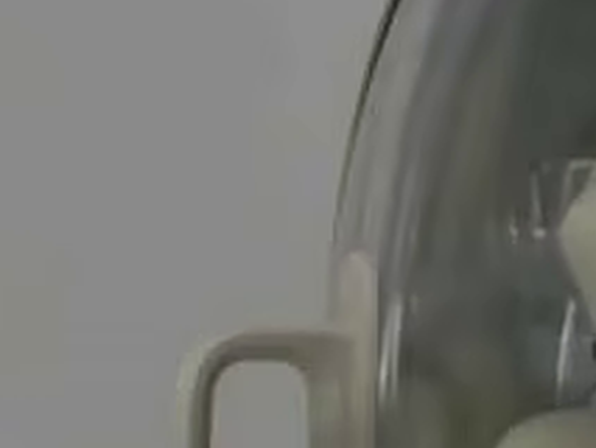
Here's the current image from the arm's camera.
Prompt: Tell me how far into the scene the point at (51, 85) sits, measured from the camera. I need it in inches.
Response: 20.0 inches

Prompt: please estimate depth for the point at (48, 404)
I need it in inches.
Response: 19.6 inches

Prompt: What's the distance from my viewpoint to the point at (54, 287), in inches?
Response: 19.7 inches

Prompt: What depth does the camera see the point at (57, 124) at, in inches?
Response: 19.9 inches

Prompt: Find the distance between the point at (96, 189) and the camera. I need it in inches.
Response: 19.9 inches

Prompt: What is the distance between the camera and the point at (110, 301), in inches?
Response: 19.8 inches

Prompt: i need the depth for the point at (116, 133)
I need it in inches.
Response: 20.1 inches

